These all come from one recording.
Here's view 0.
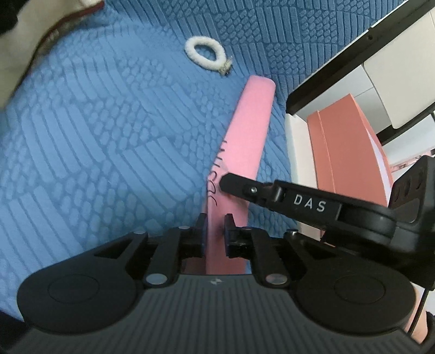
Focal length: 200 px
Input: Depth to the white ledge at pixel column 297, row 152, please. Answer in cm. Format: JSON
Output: {"estimate_cm": 37.4}
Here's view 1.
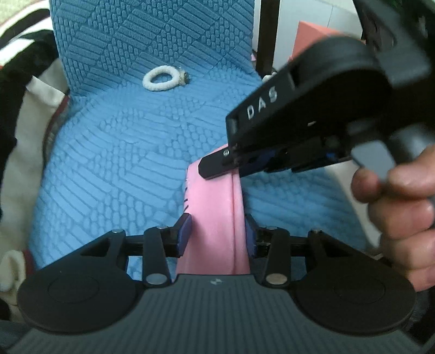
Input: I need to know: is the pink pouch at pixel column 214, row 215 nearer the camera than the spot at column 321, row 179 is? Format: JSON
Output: {"estimate": true}
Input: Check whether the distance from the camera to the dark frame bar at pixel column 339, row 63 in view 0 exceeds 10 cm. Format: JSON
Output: {"estimate": true}
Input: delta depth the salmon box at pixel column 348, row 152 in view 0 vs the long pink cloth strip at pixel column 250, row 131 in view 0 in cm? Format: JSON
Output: {"estimate_cm": 8.0}
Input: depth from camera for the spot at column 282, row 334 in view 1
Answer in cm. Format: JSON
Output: {"estimate_cm": 3.9}
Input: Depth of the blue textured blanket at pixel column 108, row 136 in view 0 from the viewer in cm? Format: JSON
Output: {"estimate_cm": 17.3}
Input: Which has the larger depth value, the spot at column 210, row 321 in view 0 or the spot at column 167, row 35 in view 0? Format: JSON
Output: {"estimate": "spot at column 167, row 35 in view 0"}
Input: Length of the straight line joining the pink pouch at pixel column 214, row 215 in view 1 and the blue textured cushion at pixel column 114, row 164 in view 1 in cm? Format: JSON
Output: {"estimate_cm": 16.8}
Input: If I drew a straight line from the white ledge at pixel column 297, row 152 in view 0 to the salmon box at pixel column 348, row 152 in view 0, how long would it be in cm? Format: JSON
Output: {"estimate_cm": 10.4}
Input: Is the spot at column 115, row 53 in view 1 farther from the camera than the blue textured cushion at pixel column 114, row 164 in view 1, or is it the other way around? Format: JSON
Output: {"estimate": "spot at column 115, row 53 in view 1"}
